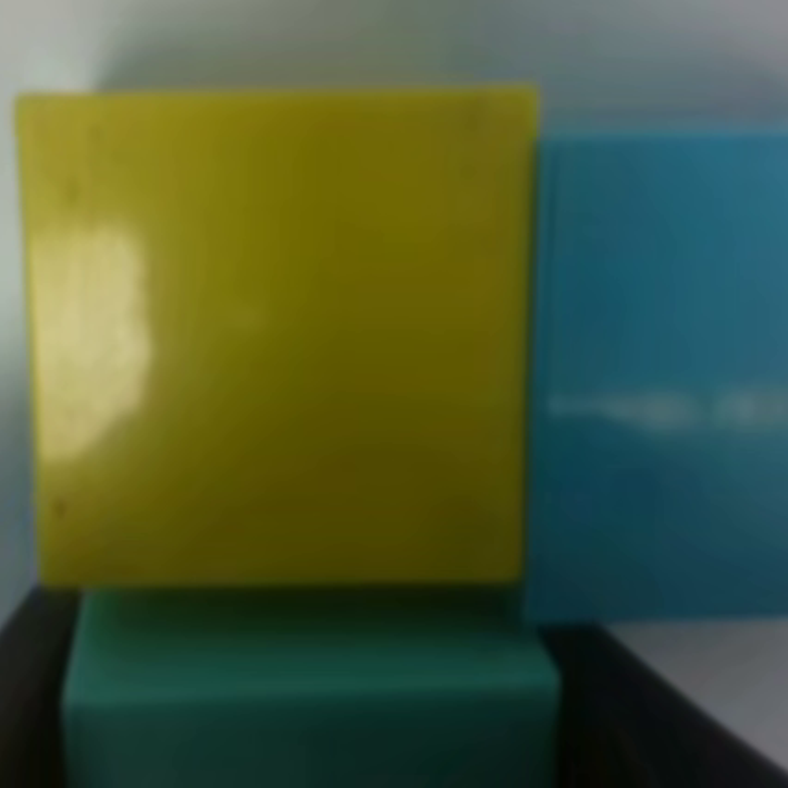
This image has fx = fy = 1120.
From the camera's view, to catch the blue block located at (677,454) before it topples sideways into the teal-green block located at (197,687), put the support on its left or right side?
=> left
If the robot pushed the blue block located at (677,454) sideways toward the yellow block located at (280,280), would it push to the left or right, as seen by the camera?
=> left
